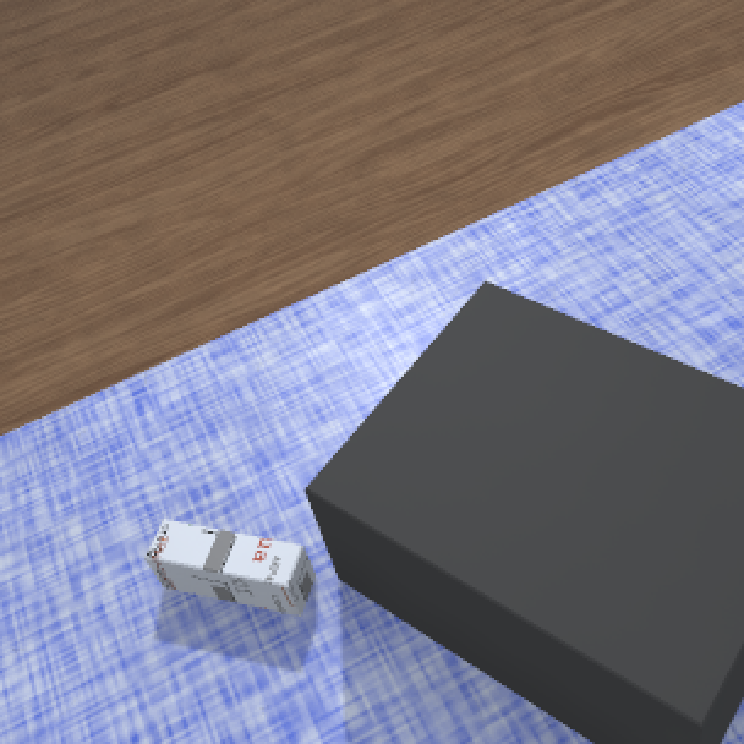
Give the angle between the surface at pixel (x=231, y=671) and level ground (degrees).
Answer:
0°
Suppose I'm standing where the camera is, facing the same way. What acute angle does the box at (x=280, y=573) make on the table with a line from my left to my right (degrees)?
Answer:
17°
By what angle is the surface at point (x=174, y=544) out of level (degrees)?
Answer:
0°
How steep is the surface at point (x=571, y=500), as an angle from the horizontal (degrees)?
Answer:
0°
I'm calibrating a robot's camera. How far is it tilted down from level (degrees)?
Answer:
50°
